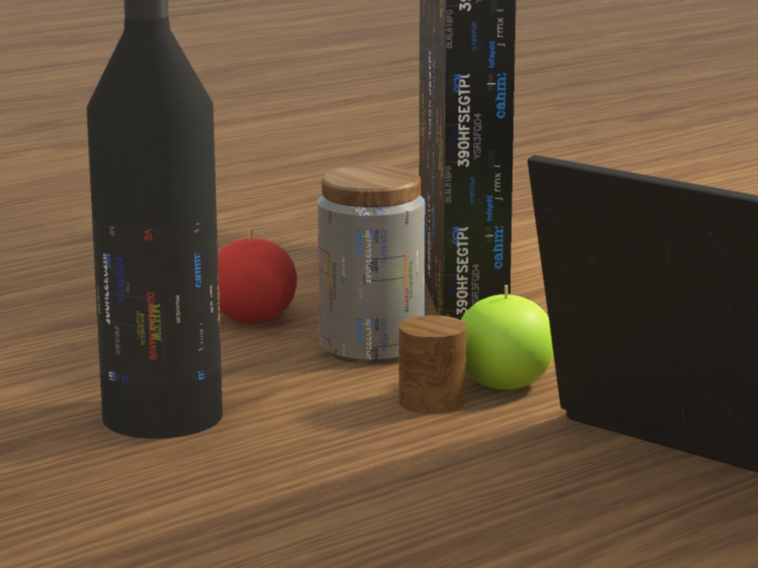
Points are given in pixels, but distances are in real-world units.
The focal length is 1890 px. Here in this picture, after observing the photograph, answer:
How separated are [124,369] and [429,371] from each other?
8.72 inches

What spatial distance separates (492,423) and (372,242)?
18.1cm

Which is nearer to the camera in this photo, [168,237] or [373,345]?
[168,237]

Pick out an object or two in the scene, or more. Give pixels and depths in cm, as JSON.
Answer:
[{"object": "jar", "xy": [369, 260], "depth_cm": 145.9}, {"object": "bottle", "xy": [154, 235], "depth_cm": 129.8}]

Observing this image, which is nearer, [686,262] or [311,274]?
[686,262]

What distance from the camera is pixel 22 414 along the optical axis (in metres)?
1.390

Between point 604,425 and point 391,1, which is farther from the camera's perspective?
point 391,1

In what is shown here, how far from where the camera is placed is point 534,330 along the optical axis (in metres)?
1.403

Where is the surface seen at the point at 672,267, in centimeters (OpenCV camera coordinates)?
(19.3, -1.1, 124.3)

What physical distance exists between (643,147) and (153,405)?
1005 millimetres

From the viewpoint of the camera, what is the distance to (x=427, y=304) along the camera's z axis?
5.362 ft

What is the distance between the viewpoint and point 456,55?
1.499 metres

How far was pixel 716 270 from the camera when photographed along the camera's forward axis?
1.220 meters

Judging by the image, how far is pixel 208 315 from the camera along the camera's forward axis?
133.8cm

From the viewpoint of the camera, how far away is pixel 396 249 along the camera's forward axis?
1.461 meters

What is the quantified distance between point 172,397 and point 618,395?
315mm

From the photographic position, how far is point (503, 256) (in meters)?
1.553

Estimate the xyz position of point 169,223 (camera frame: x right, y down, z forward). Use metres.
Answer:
(-0.144, -0.041, 1.298)
